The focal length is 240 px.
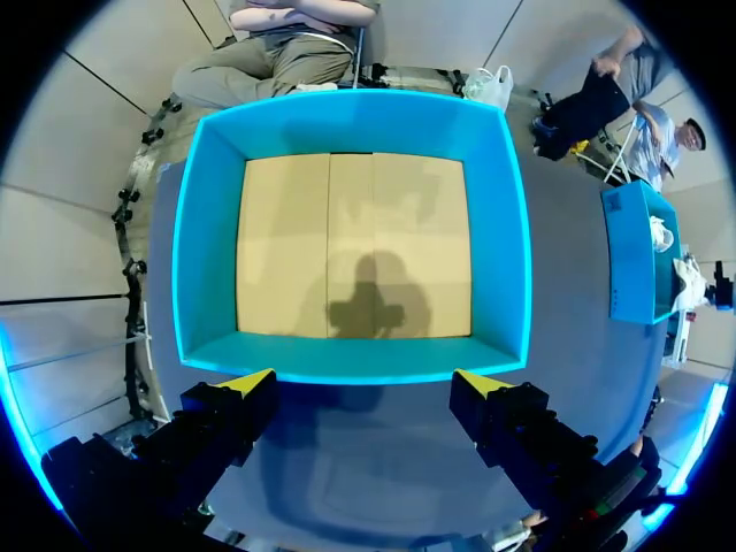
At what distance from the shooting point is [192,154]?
8.02 inches

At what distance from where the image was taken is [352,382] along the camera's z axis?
20.4 centimetres

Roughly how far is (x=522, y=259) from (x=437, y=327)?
0.167 metres

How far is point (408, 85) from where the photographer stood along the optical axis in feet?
3.880

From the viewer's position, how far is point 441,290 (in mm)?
340

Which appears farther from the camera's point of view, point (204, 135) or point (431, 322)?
point (431, 322)

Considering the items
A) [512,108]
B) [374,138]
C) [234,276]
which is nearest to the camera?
[374,138]

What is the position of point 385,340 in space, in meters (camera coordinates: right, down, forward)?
(0.027, 0.082, 0.329)

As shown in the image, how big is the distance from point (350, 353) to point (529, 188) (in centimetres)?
41.2

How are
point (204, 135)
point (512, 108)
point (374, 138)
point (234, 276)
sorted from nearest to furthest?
1. point (204, 135)
2. point (374, 138)
3. point (234, 276)
4. point (512, 108)

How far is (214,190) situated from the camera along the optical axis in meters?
0.263

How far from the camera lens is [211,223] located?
264 mm

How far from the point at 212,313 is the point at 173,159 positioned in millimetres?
1728

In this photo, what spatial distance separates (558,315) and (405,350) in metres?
0.317

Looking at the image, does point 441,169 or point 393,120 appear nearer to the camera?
point 393,120

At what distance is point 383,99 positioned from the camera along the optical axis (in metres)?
0.215

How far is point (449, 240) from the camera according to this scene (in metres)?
0.340

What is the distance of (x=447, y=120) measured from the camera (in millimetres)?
241

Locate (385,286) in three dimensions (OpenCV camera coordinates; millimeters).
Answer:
(28, 8, 339)

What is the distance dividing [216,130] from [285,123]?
9.8cm

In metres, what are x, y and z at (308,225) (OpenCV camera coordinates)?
(-0.082, -0.080, 0.338)

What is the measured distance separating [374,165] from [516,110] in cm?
166.2

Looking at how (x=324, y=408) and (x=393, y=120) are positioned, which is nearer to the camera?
(x=393, y=120)
